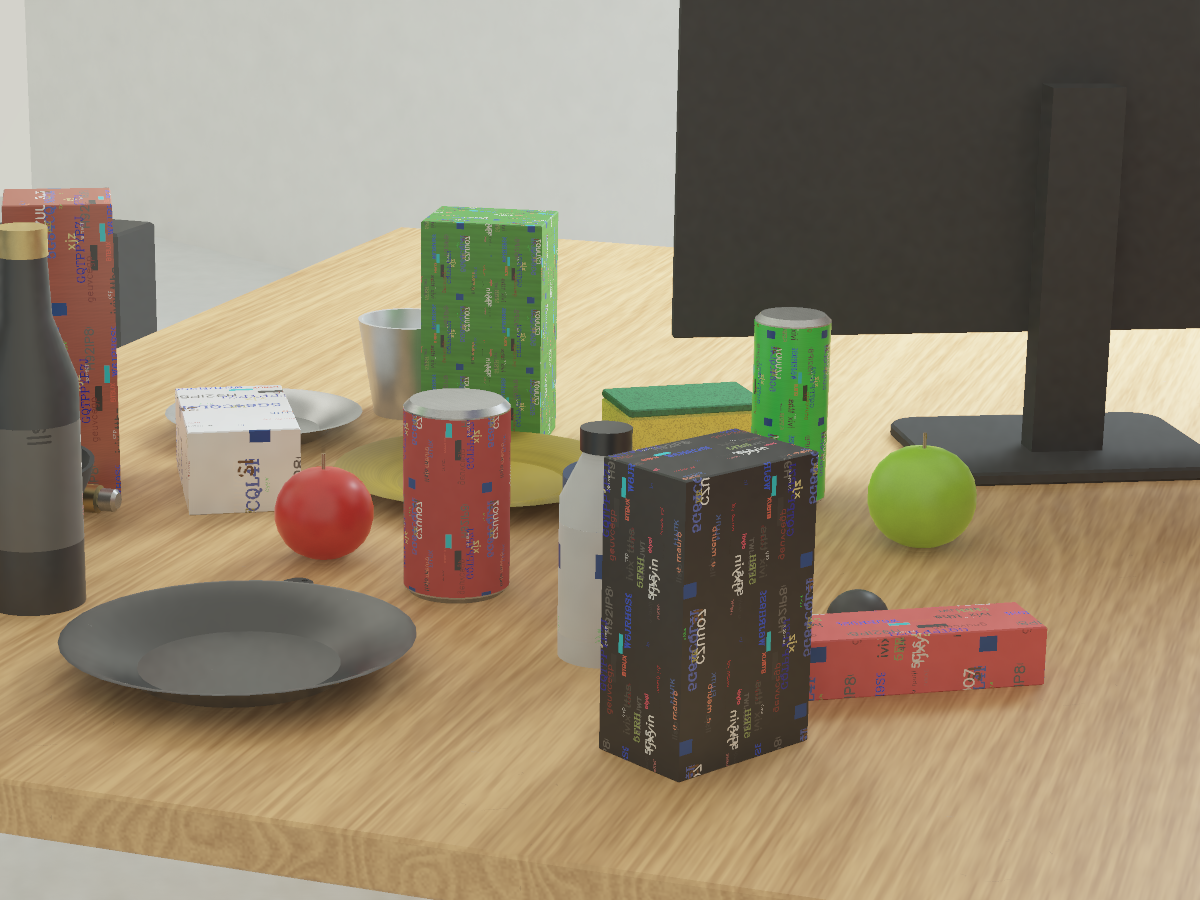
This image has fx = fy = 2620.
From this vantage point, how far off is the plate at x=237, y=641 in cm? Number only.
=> 152
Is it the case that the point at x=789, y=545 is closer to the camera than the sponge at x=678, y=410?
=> yes
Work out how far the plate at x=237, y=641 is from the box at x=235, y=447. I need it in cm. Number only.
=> 28
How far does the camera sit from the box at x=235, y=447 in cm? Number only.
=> 177
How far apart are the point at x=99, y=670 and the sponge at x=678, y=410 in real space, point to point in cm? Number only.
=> 64
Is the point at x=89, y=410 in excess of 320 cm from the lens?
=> no
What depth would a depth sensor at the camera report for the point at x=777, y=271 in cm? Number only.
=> 190
